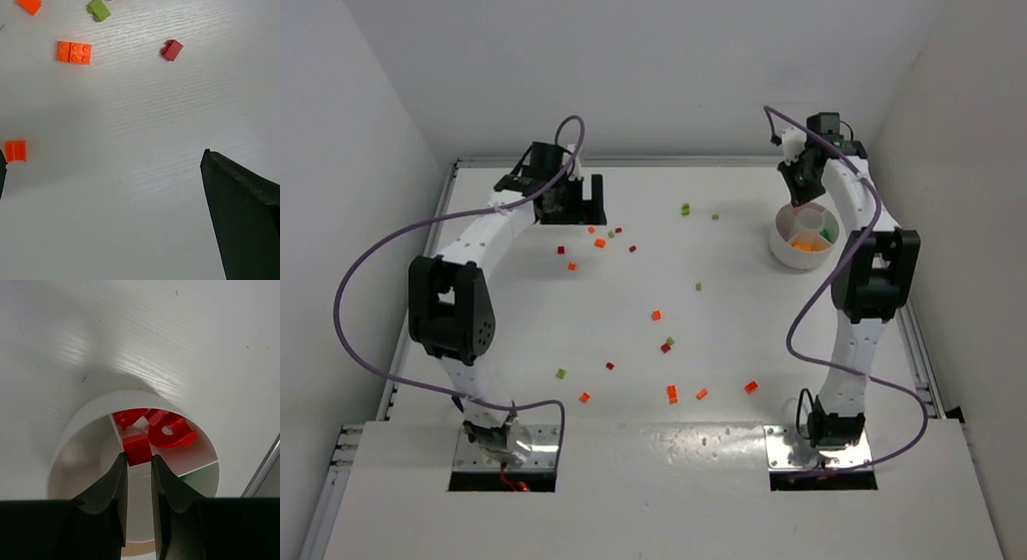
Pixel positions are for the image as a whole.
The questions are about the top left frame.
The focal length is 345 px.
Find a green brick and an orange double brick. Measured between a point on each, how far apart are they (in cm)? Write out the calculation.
Green brick: pixel (99, 10), depth ≈ 26.6 cm
Orange double brick: pixel (73, 52), depth ≈ 26.3 cm
Difference across the image ≈ 3.9 cm
Depth difference = 26.6 - 26.3 = 0.3 cm
Total distance = √(difference across the image² + depth difference²) = √(3.9² + 0.3²) = 3.9 cm
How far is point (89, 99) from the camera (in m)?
0.28
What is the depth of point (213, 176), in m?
0.13
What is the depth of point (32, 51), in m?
0.27
